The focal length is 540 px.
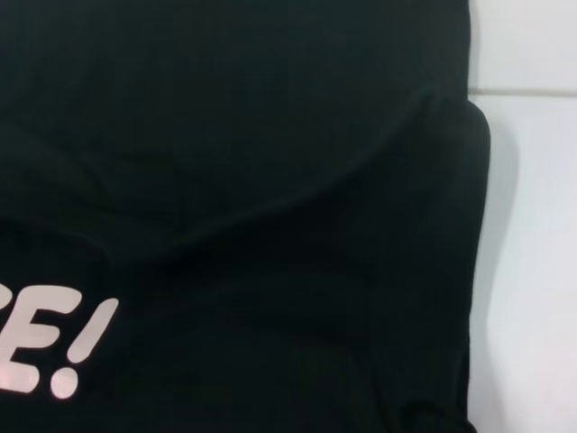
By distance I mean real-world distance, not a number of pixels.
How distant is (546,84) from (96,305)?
0.26m

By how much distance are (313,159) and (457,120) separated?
0.08m

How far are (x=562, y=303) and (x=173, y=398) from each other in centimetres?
17.1

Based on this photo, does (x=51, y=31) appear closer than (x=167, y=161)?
No

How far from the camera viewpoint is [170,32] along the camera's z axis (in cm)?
38.1

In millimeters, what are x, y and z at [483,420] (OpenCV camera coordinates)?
(74, 79, 215)

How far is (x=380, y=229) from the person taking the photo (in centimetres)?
26.2

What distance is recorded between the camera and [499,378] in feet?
0.73

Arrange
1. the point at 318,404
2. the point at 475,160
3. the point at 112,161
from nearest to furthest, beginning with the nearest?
the point at 318,404
the point at 475,160
the point at 112,161

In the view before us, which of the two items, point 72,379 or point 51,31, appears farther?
point 51,31

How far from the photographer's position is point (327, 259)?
0.26m

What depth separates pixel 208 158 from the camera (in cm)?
31.0

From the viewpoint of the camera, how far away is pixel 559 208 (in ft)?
0.85

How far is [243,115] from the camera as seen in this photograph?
32.4 cm

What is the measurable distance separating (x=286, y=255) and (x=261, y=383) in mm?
62

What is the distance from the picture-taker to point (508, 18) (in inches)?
13.08

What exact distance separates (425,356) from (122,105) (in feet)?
0.80

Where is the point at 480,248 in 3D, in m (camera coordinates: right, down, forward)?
(0.087, 0.014, 0.255)

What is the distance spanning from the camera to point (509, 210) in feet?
0.86

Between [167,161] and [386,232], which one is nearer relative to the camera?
[386,232]

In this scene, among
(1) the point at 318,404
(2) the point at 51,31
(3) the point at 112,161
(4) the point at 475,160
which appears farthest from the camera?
(2) the point at 51,31

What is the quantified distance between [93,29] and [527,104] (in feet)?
0.99

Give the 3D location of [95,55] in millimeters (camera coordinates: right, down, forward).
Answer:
(-139, -114, 385)
